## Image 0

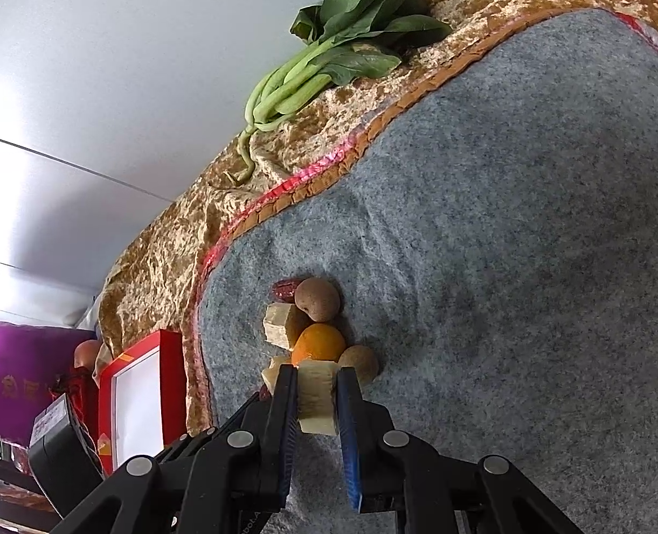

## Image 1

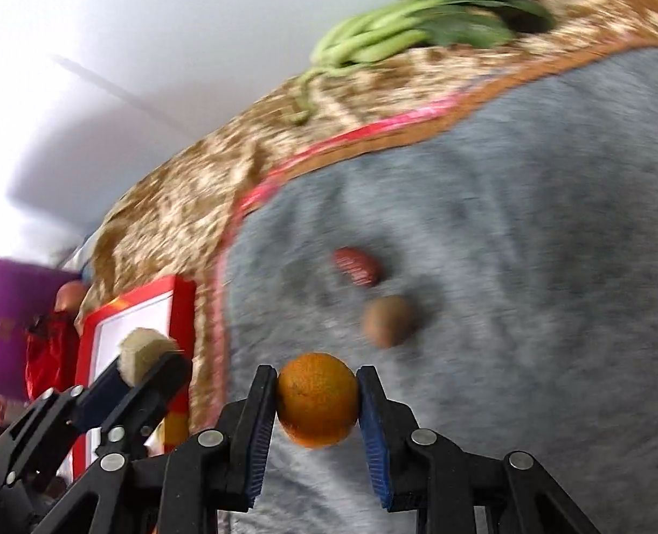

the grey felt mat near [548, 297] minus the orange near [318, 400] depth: 1 in
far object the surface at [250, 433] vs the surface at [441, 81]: the surface at [441, 81]
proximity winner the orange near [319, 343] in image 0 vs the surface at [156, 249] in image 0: the orange near [319, 343] in image 0
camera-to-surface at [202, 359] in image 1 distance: 9 in
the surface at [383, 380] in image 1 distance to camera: 6 in
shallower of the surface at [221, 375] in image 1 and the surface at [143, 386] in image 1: the surface at [143, 386] in image 1
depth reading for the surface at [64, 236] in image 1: 23 in
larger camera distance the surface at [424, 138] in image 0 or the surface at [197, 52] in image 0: the surface at [197, 52] in image 0
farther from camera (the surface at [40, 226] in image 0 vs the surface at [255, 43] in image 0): the surface at [40, 226] in image 0
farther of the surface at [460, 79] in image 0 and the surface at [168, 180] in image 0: the surface at [168, 180] in image 0
